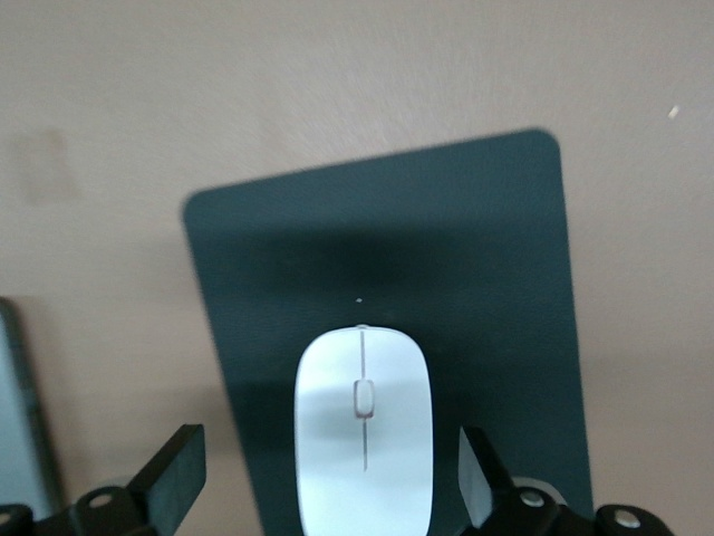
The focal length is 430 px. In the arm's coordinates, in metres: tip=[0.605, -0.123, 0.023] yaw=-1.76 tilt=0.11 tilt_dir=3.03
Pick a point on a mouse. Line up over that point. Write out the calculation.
Mouse: pixel (363, 390)
Going straight down, the gripper lands at: (335, 413)
Error right in the image ≈ 0.011 m
Error up in the image ≈ 0.009 m
Image right, in the arm's axes = (cos(yaw), sin(yaw)) = (cos(-1.76), sin(-1.76)) = (-0.188, -0.982)
Image up, in the arm's axes = (-sin(yaw), cos(yaw)) = (0.982, -0.188)
Move = error right * image right + error up * image up = 0.011 * (-0.188, -0.982) + 0.009 * (0.982, -0.188) = (0.007, -0.012) m
New position = tip + move = (0.605, -0.123) + (0.007, -0.012) = (0.612, -0.135) m
Distance to move = sqrt(0.007^2 + (-0.012)^2) = 0.014 m
Already lined up (within 0.02 m)? 0.014 < 0.02, so yes
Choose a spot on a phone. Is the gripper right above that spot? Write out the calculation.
Phone: pixel (30, 482)
Going straight down, the gripper lands at: (335, 413)
Error right in the image ≈ -0.140 m
Error up in the image ≈ -0.036 m
Image right, in the arm's axes = (cos(yaw), sin(yaw)) = (cos(-1.76), sin(-1.76)) = (-0.188, -0.982)
Image up, in the arm's axes = (-sin(yaw), cos(yaw)) = (0.982, -0.188)
Move = error right * image right + error up * image up = -0.140 * (-0.188, -0.982) + (-0.036) * (0.982, -0.188) = (-0.009, 0.144) m
New position = tip + move = (0.605, -0.123) + (-0.009, 0.144) = (0.596, 0.021) m
Distance to move = sqrt((-0.009)^2 + 0.144^2) = 0.144 m
Lined up (within 0.02 m)? 0.144 >= 0.02, so no
